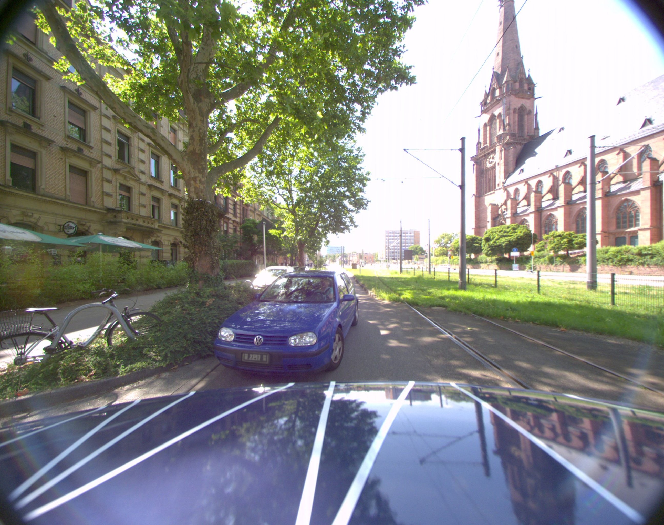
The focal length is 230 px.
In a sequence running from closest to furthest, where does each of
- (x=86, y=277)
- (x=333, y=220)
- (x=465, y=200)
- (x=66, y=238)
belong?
(x=86, y=277)
(x=465, y=200)
(x=66, y=238)
(x=333, y=220)

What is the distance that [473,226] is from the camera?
68.5 meters

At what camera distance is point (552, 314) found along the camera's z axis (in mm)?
6626

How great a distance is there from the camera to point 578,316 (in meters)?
6.33

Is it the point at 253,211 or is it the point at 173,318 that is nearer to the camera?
the point at 173,318

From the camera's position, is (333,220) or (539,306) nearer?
(539,306)

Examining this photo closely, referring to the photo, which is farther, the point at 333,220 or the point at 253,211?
the point at 253,211

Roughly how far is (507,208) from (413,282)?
184 feet

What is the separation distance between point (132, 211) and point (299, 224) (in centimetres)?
1263

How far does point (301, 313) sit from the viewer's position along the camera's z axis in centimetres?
374

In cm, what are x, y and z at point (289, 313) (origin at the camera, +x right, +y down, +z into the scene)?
(-72, 79, 383)

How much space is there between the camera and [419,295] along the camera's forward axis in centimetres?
1087

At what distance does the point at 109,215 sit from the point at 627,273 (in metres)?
46.3

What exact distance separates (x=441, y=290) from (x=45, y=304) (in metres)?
15.8

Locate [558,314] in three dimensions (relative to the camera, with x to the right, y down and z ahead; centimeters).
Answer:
(667, 145, 689)

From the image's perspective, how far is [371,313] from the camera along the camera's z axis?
308 inches

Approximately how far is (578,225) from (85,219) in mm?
64378

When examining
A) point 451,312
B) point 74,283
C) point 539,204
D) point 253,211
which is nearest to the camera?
point 451,312

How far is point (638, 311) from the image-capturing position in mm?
6909

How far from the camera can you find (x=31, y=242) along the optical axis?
8373 millimetres

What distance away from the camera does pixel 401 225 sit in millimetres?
30952

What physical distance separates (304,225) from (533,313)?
664 inches

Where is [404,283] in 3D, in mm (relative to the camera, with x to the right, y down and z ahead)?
(5385, 1405, 17639)
